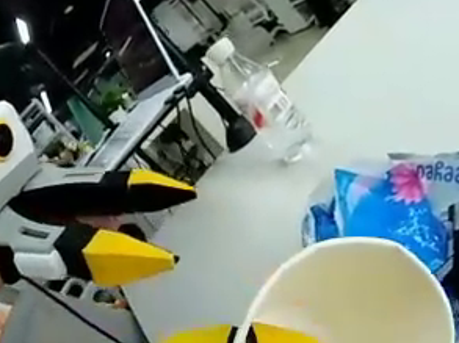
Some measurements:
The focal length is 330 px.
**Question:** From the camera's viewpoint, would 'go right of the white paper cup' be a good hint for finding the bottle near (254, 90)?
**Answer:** no

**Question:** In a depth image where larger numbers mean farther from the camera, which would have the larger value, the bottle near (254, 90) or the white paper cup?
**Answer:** the bottle

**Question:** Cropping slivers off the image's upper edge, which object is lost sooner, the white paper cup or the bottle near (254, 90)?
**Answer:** the bottle

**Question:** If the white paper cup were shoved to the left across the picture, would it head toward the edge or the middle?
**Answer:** the middle

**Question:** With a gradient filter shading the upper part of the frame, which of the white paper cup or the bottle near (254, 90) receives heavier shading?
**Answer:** the bottle

